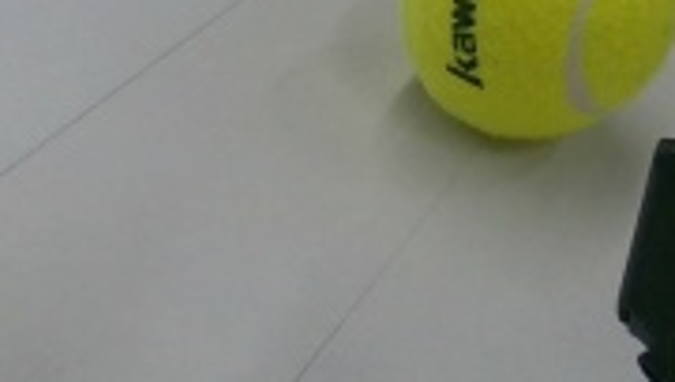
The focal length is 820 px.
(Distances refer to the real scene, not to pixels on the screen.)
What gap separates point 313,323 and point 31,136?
0.091 m

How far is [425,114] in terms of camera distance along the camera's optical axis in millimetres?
238

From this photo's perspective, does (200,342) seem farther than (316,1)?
No

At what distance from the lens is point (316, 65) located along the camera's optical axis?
248 mm

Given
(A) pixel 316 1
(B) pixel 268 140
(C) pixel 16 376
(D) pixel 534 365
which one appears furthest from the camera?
(A) pixel 316 1

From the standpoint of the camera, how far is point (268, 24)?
261mm

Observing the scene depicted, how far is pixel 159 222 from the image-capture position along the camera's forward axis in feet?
0.630

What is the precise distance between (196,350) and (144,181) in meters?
0.053

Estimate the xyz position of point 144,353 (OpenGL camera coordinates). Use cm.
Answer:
(-4.0, -3.4, -16.4)

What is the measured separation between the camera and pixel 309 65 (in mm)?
248

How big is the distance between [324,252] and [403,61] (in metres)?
0.085

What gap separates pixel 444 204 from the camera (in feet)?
0.697

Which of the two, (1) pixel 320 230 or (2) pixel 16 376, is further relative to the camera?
(1) pixel 320 230

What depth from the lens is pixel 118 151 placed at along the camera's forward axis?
0.682ft

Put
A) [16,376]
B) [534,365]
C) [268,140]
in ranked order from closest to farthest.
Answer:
[16,376], [534,365], [268,140]

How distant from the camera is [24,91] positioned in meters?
0.220

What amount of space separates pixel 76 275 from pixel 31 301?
1.2cm

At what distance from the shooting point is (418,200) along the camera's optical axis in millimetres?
212

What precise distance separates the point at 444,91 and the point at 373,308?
63 mm

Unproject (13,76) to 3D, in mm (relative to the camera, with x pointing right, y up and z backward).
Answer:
(-93, 33, -224)

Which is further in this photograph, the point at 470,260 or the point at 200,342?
the point at 470,260

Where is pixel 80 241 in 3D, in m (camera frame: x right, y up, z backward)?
(-0.060, -0.012, -0.184)

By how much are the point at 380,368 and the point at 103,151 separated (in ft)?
0.301
